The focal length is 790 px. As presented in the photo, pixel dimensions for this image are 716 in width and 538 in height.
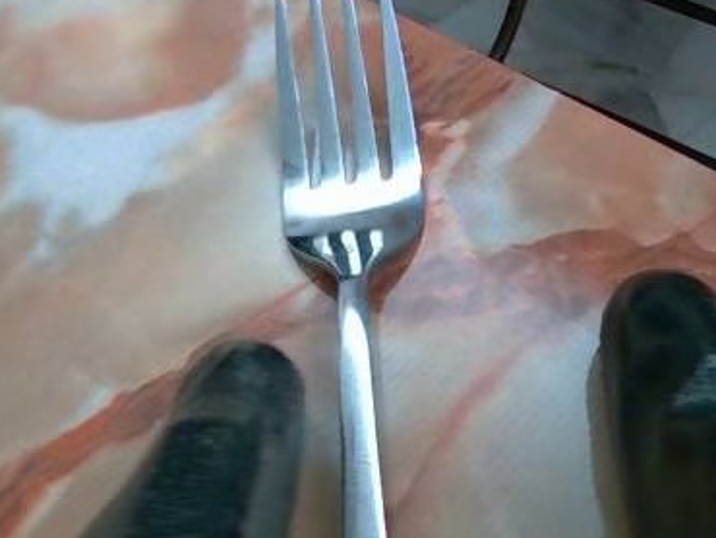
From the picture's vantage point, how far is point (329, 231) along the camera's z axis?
12.6 cm

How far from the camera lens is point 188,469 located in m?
0.083

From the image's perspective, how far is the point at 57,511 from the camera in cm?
10.8

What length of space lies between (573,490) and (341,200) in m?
0.060

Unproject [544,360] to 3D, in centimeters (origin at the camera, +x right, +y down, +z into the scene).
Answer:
(2.6, 1.3, 10.7)

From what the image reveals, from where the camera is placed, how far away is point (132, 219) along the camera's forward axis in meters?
0.139

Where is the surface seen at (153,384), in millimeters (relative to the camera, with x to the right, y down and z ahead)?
(-30, 17, 117)

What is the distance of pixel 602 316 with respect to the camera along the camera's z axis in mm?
109

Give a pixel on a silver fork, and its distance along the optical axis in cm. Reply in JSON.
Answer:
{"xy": [353, 401], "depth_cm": 10.5}

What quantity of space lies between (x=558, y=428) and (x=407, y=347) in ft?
0.080

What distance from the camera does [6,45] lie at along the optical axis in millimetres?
176

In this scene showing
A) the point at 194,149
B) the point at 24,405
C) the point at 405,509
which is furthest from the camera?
the point at 194,149

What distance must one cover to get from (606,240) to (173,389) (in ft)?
0.227

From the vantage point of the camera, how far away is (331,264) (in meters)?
0.122

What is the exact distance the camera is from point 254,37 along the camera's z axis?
0.538 ft

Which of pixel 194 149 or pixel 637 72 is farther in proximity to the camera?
pixel 637 72

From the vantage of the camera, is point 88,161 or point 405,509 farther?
point 88,161

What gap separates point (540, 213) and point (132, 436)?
71mm
